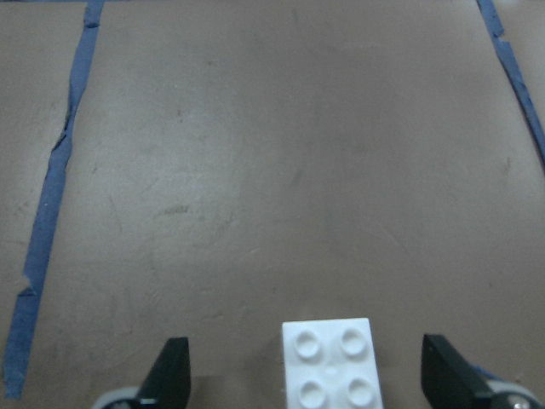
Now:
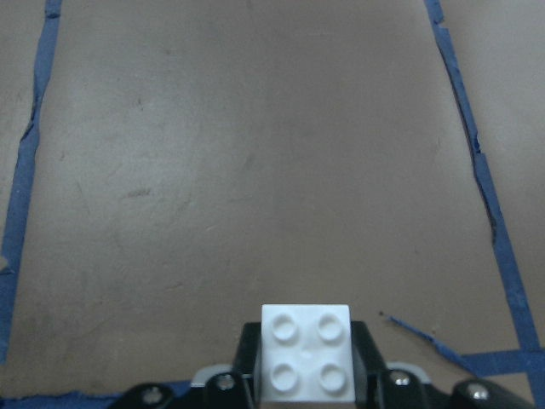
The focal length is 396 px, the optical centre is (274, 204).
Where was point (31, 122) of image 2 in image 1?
[64, 132]
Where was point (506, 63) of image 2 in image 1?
out of view
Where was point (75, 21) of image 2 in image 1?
[114, 31]
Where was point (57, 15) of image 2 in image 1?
[96, 25]
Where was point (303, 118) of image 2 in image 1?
[355, 132]
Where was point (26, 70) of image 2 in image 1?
[62, 79]
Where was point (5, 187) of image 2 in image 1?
[33, 199]
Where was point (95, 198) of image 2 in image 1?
[129, 214]
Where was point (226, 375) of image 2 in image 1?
on the gripper
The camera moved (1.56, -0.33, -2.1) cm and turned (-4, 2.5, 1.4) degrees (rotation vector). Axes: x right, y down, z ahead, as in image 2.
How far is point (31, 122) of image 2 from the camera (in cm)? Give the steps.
In image 1: (64, 132)
Lens distortion: small
Without the rotation = (64, 132) rotated by (4, -2.5, -1.4) degrees = (36, 106)
Disparity in y = 106 − 122 = -16 px
Pixels from centre = 106 − 204 = -98 px
Depth = (focal length × move down − pixels from centre × move ahead) ÷ disparity = (396 × (-0.33) − (-98) × (-2.1)) ÷ (-16) = (-130.68 − 205.8) ÷ (-16) = -336.48 ÷ (-16) = 21.0 cm
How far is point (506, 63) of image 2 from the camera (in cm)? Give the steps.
In image 1: out of view, so can't triangulate
Depth by eye ≈ 24.5 cm
